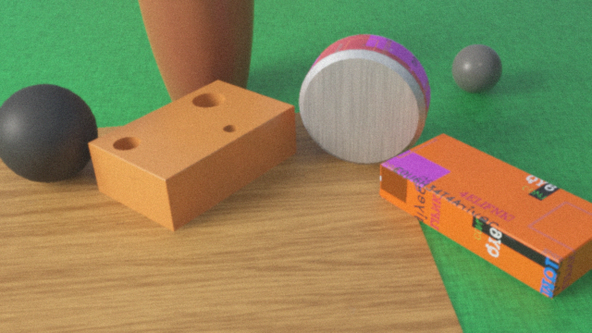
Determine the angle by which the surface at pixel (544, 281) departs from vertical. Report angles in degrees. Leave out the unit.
0
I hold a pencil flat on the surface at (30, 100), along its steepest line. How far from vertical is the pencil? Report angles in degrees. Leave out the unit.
69
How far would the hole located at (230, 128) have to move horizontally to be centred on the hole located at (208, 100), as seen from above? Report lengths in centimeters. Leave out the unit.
4.8
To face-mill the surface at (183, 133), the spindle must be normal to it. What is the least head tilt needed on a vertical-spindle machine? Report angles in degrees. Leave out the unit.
0
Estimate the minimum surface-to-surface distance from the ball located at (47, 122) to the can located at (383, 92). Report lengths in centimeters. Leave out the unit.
13.9
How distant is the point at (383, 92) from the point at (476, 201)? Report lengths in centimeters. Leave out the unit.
9.5
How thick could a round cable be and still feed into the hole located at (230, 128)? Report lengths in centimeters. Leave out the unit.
1.0
